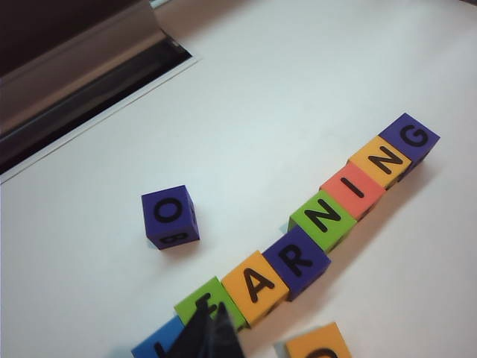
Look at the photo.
* **closer one (the purple block at [169, 215], the blue block at [166, 335]):** the blue block
* **required jaw opening for the purple block at [169, 215]:** 54 mm
* **Euclidean the purple block at [169, 215]–the blue block at [166, 335]:** 117 mm
* **the green block at [322, 218] depth (from camera):** 329 mm
